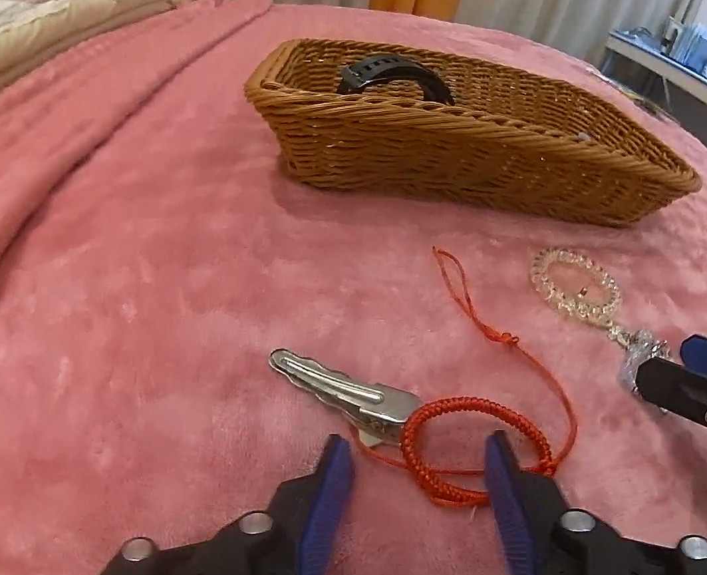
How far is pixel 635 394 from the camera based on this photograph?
5.30 inches

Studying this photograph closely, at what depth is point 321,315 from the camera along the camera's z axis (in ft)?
0.500

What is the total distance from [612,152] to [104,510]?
268mm

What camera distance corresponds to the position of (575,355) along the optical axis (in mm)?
148

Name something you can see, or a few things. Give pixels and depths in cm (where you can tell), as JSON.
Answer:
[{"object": "pink blanket", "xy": [86, 302], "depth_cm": 14.6}, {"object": "silver hair clip", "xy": [347, 392], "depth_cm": 12.3}, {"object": "red braided cord bracelet", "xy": [473, 443]}]

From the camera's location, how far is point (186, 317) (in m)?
0.145

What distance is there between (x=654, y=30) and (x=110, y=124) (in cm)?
255.2

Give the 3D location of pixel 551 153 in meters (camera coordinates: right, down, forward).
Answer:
(0.094, -0.069, 0.177)

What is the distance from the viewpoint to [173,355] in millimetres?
132

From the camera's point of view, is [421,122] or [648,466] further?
[421,122]

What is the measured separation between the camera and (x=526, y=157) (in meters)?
0.188

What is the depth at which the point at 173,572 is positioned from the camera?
0.210 ft

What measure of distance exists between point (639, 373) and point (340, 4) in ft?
6.494

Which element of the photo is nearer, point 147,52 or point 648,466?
point 648,466

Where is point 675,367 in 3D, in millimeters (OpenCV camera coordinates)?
(117, 26, 114)

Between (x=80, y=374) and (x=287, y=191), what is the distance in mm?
136

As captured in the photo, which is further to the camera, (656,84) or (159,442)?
(656,84)

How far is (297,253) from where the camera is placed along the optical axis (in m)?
0.176
